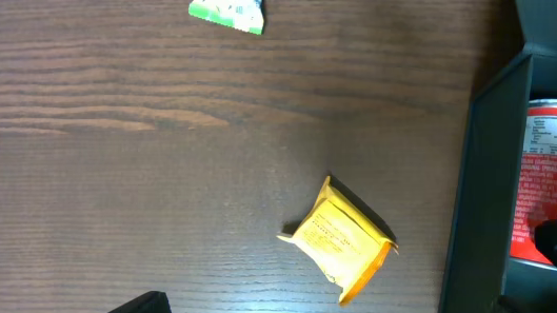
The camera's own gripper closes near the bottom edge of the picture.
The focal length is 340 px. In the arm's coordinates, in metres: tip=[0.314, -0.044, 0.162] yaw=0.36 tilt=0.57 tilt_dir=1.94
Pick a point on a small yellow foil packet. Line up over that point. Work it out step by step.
Small yellow foil packet: pixel (338, 237)
Where the gripper would land: (325, 261)
Gap right in the image: about 0.010 m
Gap up in the image: about 0.017 m
Image right, in the arm's axes = (cos(yaw), sin(yaw)) = (cos(0.36), sin(0.36)) = (0.936, 0.352)
Image up, in the arm's axes = (-sin(yaw), cos(yaw)) = (-0.352, 0.936)
Move = gap right * image right + gap up * image up = 0.010 * (0.936, 0.352) + 0.017 * (-0.352, 0.936) = (0.003, 0.019) m
New position = tip + move = (0.314, -0.044) + (0.003, 0.019) = (0.317, -0.025) m
Distance to move = sqrt(0.003^2 + 0.019^2) = 0.019 m
Already lined up (within 0.02 m)? 0.019 < 0.02, so yes
